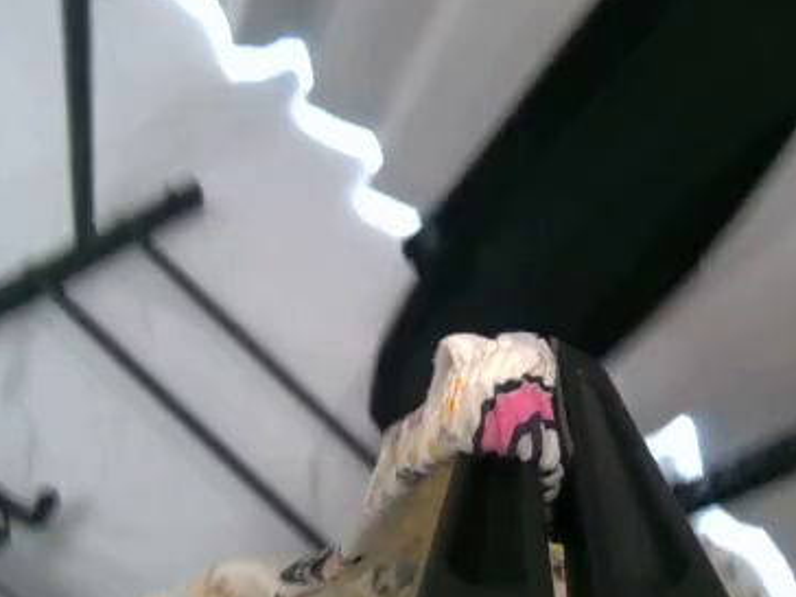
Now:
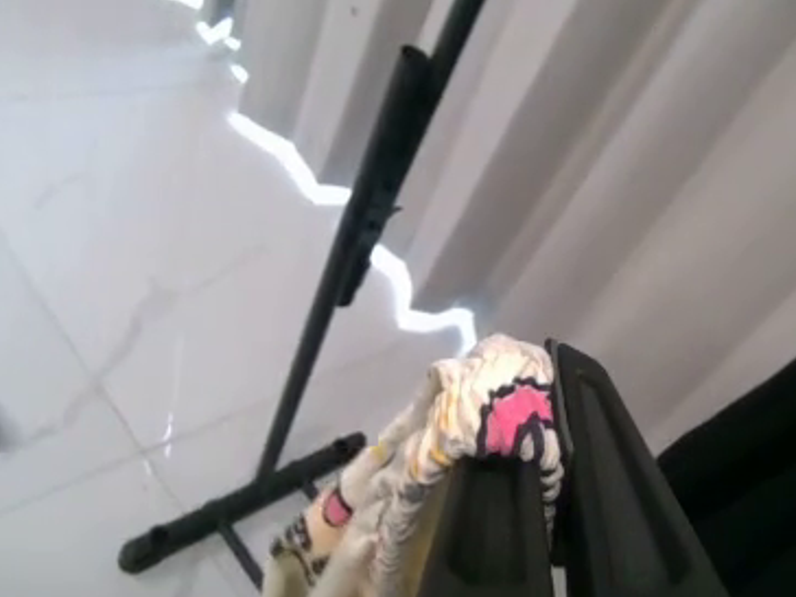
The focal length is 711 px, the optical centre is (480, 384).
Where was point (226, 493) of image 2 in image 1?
[44, 258]
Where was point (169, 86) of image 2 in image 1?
out of view
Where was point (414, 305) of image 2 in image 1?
[237, 39]
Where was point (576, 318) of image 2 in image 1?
[407, 23]
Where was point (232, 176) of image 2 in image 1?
out of view
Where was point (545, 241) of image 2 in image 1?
out of view
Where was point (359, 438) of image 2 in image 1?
[193, 186]
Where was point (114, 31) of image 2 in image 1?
out of view
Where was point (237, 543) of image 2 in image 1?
[74, 309]
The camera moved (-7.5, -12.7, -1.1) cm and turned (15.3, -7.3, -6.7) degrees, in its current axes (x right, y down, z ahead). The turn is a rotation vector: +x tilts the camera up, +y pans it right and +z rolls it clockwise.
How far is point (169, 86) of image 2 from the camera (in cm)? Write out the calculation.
Same point in image 1: out of view, so can't triangulate
Depth by eye ≈ 145.9 cm
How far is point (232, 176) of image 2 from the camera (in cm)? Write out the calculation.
Same point in image 1: out of view, so can't triangulate
Depth by eye ≈ 139.7 cm
